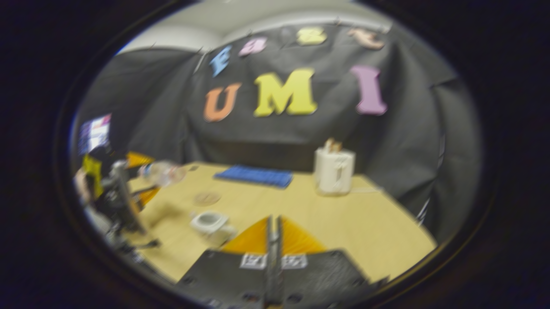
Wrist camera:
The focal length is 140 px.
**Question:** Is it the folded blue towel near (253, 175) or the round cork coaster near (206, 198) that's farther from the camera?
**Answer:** the folded blue towel

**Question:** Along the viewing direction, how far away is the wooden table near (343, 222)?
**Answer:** 27.5 cm

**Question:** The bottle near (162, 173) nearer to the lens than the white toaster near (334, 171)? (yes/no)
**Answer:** yes

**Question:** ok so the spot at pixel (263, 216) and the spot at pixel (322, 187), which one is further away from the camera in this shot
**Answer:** the spot at pixel (322, 187)

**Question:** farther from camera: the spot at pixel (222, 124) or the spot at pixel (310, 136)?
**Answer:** the spot at pixel (222, 124)

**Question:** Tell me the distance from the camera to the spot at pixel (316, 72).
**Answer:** 58.8 cm

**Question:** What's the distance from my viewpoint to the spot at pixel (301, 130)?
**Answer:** 67.7 cm

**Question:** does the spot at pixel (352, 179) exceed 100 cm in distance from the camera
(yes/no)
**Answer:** no

